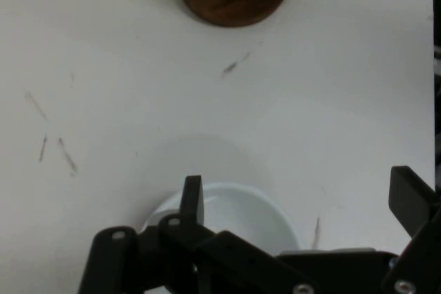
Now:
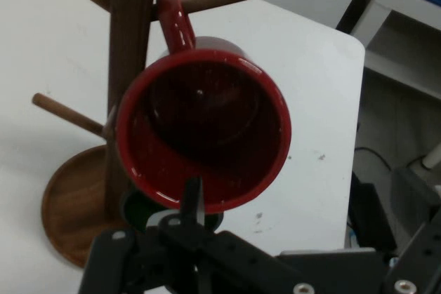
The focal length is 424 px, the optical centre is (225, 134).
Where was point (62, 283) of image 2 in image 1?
[207, 39]
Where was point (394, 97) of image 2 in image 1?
out of view
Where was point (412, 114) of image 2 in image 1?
out of view
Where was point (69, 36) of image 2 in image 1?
out of view
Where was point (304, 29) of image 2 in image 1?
out of view
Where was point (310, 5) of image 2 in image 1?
out of view
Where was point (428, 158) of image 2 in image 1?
out of view
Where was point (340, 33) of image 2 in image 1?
out of view
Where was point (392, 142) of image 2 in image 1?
out of view
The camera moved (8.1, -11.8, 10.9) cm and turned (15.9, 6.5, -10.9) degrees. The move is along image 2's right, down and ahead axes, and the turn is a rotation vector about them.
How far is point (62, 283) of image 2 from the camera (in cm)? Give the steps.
Match in image 1: (207, 39)
Lens distortion: small
Without the rotation = (207, 39) rotated by (-15.9, -6.5, 10.9) degrees = (166, 151)
Shift in y = 151 − 283 = -132 px
Pixels from centre = 151 − 134 = 17 px
Depth = (focal length × move down − pixels from centre × move ahead) ÷ shift = (424 × (-11.8) − 17 × 10.9) ÷ (-132) = (-5003.2 − 185.3) ÷ (-132) = -5188.5 ÷ (-132) = 39.3 cm
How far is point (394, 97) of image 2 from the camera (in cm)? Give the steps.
Match in image 1: out of view, so can't triangulate
Depth ≈ 153.6 cm
